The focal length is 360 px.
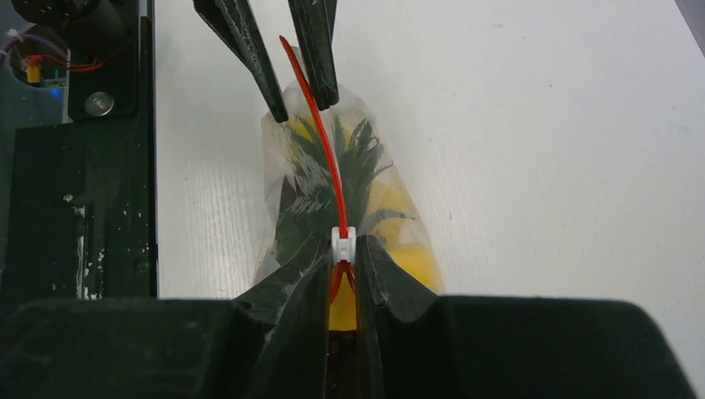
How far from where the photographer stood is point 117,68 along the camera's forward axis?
1.319 ft

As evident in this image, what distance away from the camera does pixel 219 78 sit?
1.369ft

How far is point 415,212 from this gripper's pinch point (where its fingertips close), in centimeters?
24.3

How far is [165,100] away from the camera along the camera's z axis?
0.41 m

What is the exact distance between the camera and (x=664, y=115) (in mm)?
438

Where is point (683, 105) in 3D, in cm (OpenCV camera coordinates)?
(41.8, -11.5, 44.4)

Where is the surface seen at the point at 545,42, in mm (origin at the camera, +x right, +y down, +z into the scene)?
(255, -201, 461)

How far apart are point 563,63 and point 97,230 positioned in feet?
1.88

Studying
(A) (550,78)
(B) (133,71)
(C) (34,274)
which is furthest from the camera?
(A) (550,78)

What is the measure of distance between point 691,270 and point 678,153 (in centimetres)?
14.0

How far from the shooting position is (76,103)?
1.277 ft

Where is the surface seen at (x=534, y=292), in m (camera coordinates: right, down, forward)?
(0.190, 0.097, 0.365)

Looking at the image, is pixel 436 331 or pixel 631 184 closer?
pixel 436 331

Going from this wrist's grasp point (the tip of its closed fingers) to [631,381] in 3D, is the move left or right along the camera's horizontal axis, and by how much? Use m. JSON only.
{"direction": "right", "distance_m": 0.025}

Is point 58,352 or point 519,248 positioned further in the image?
point 519,248

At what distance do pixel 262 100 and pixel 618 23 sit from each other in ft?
1.59

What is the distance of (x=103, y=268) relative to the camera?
0.35 meters

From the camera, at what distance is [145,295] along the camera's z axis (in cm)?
34.2

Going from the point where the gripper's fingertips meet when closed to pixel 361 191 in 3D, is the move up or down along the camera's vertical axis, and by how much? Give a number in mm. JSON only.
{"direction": "up", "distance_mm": 21}

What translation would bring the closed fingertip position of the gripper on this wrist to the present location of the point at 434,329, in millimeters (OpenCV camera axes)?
(11, -5, -114)

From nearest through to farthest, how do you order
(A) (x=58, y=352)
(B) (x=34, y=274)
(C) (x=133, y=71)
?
1. (A) (x=58, y=352)
2. (B) (x=34, y=274)
3. (C) (x=133, y=71)

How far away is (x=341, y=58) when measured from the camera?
43.5 centimetres

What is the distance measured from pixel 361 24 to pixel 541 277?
363 millimetres

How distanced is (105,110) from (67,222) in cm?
12.4

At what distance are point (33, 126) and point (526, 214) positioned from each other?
21.41 inches

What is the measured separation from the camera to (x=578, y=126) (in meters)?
0.43

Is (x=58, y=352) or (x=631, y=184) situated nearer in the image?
(x=58, y=352)
